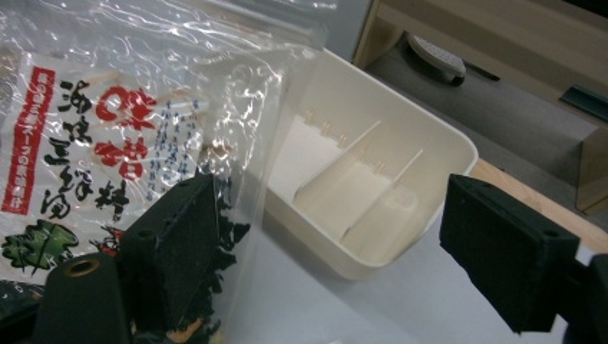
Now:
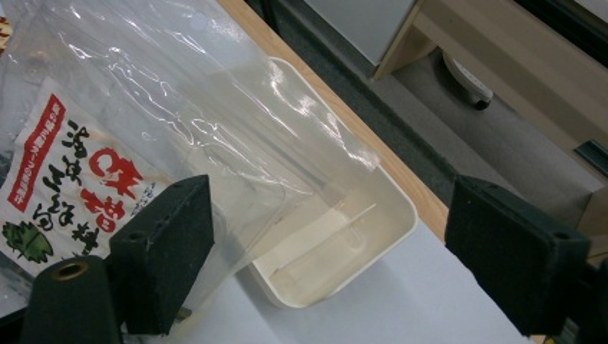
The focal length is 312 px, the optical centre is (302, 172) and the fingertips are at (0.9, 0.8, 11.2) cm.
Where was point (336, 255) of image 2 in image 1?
[391, 218]
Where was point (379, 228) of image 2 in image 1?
[428, 179]
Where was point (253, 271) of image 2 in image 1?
[317, 240]
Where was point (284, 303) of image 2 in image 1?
[365, 264]
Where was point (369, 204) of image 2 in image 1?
[413, 153]
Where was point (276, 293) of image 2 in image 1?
[352, 255]
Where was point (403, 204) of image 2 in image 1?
[453, 139]
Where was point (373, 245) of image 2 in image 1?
[426, 200]
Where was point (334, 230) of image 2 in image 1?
[379, 193]
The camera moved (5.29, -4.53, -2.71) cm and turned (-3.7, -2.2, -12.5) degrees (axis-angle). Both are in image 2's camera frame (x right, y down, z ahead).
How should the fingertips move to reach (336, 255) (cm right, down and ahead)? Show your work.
Match in image 1: (391, 218)
Lens distortion: small
Corrected for the turn = (391, 218) rotated by (3.7, 2.2, 12.5) degrees = (393, 218)
Parallax in x = 393 − 336 = 57 px
Pixels from centre = 393 − 302 = 91 px
Depth = (focal length × move right − pixels from centre × move ahead) / parallax = (312 × 5.29 − 91 × (-2.71)) / 57 = (1650.48 − (-246.61)) / 57 = 1897.09 / 57 = 33.3 cm
Right of the camera = (x − centre x) × depth / focal length = (336 − 302) × 33.3 / 312 = 3.6 cm
Down from the camera = (y − centre y) × depth / focal length = (255 − 172) × 33.3 / 312 = 8.9 cm
From the fingertips = (right, down, depth) − fingertips = (3.6, 8.9, 33.3) − (0.9, 0.8, 11.2) = (2.7, 8.1, 22.1) cm
Would closing now pinch that exact spot? no
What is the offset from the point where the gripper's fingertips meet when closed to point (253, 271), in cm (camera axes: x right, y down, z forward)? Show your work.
Match in image 1: (317, 240)
Lens distortion: small
Corrected for the turn = (317, 240) rotated by (3.7, 2.2, 12.5) degrees = (316, 222)
Parallax in x = 316 − 253 = 63 px
Pixels from centre = 316 − 302 = 14 px
Depth = (focal length × move right − pixels from centre × move ahead) / parallax = (312 × 5.29 − 14 × (-2.71)) / 63 = (1650.48 − (-37.94)) / 63 = 1688.42 / 63 = 26.8 cm
Right of the camera = (x − centre x) × depth / focal length = (253 − 302) × 26.8 / 312 = -4.2 cm
Down from the camera = (y − centre y) × depth / focal length = (271 − 172) × 26.8 / 312 = 8.5 cm
From the fingertips = (right, down, depth) − fingertips = (-4.2, 8.5, 26.8) − (0.9, 0.8, 11.2) = (-5.1, 7.7, 15.6) cm
Would closing now pinch that exact spot? no
